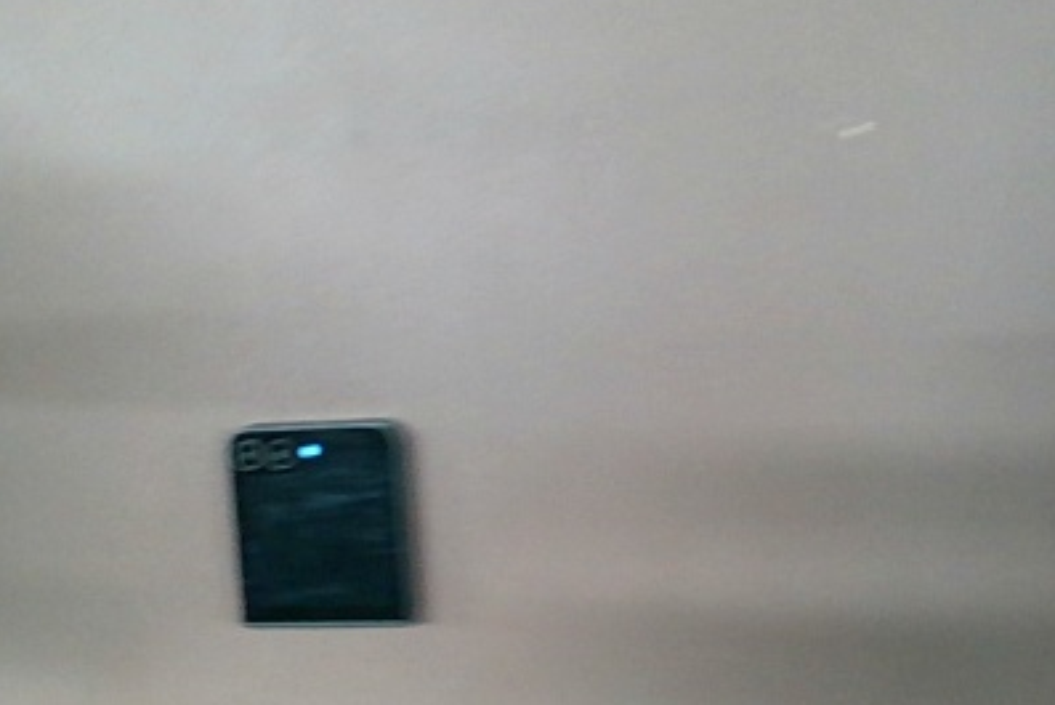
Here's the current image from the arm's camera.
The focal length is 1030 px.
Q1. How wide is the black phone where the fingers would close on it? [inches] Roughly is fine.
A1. Probably around 3 in.

